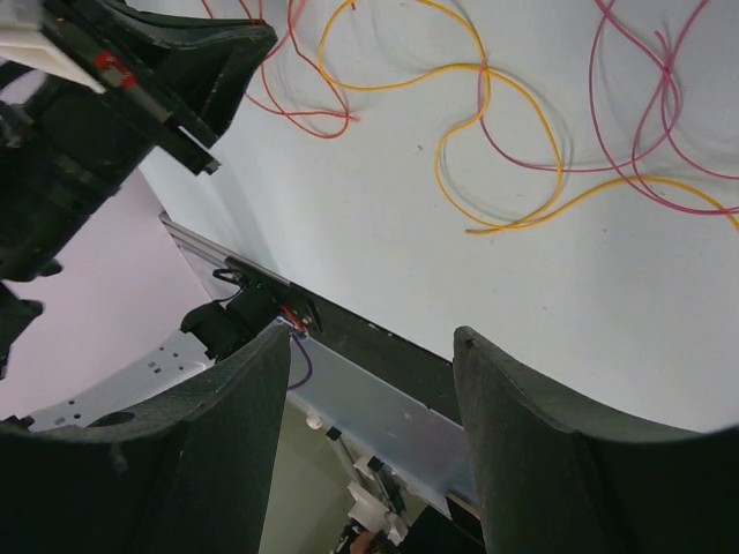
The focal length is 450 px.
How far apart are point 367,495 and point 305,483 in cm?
112.8

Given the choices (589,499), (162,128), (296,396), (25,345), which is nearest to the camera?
(589,499)

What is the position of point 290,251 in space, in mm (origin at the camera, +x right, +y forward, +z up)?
(-102, 549, 35)

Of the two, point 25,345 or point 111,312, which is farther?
point 111,312

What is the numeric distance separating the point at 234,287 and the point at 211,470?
74.9 centimetres

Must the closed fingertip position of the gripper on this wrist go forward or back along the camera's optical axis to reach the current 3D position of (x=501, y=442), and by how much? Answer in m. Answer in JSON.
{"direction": "back", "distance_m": 0.059}

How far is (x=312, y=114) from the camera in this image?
35.3 centimetres

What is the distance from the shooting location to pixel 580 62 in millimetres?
204

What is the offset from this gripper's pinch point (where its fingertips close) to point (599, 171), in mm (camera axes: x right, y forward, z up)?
(118, 83, 73)

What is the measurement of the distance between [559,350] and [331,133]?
0.797 feet

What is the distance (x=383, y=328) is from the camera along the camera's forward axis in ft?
1.710

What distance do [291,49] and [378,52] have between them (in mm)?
81

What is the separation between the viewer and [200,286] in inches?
37.18

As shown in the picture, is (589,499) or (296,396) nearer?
(589,499)

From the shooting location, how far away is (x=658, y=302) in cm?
26.0

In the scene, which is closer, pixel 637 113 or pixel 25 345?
pixel 637 113

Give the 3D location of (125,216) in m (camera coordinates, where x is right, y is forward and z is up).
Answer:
(-0.433, 0.778, 0.110)

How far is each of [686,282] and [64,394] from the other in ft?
3.096

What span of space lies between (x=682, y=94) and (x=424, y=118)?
0.140m

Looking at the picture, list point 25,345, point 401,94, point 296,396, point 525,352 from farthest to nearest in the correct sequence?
1. point 296,396
2. point 25,345
3. point 525,352
4. point 401,94

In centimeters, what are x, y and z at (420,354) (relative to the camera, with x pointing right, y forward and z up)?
(5.1, 49.8, -8.3)

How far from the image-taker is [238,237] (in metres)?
0.631

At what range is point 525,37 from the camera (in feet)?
0.698

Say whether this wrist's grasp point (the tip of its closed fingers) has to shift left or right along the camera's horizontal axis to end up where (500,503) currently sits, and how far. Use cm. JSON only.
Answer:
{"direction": "right", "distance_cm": 2.7}

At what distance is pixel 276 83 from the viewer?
1.167 feet

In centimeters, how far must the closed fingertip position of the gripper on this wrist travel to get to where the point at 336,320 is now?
44.4

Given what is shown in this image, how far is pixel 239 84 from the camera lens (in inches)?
11.25
